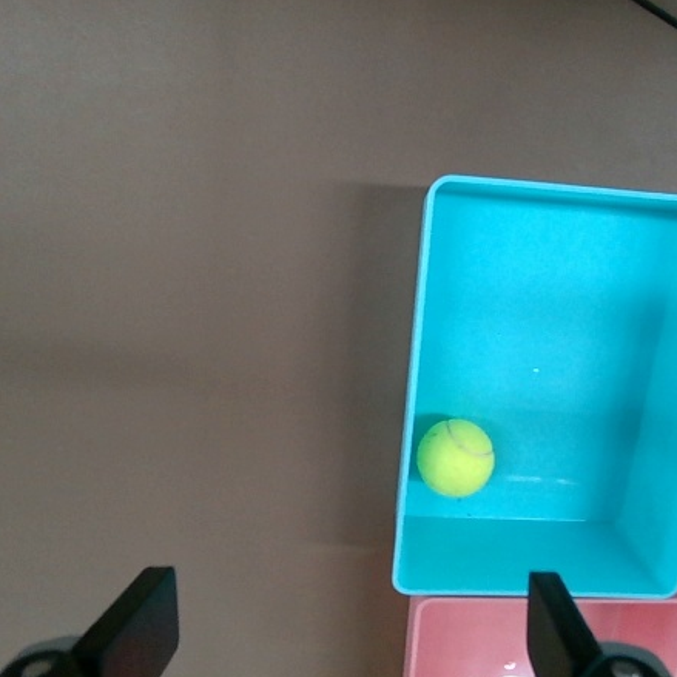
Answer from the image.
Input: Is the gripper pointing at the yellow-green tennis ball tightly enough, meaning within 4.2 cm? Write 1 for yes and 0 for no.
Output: 0
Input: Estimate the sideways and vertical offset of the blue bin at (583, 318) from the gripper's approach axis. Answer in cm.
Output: Right: 17.5 cm and up: 6.1 cm.
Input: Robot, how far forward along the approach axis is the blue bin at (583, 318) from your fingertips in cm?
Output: Roughly 35.9 cm.
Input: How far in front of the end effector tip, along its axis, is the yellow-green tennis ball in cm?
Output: Roughly 31.5 cm.
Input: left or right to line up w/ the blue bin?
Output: Right.
